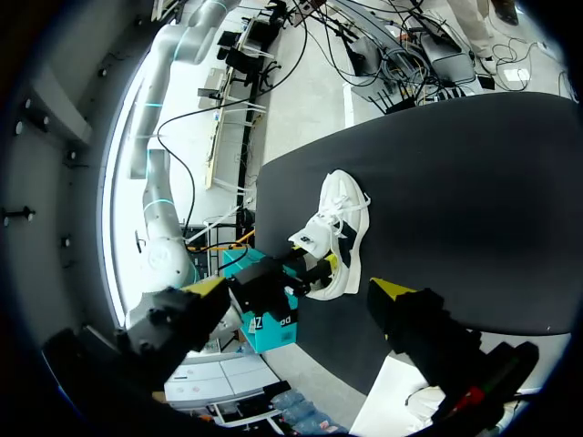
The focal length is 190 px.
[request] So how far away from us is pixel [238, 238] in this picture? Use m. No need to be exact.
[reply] 3.40m
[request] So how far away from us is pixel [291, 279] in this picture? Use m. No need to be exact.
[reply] 0.30m
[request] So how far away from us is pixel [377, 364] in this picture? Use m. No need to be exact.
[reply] 0.31m
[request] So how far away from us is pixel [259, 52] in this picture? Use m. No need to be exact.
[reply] 2.78m
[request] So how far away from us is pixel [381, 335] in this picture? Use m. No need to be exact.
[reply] 0.33m
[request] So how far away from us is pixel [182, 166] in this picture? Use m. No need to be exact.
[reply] 2.77m
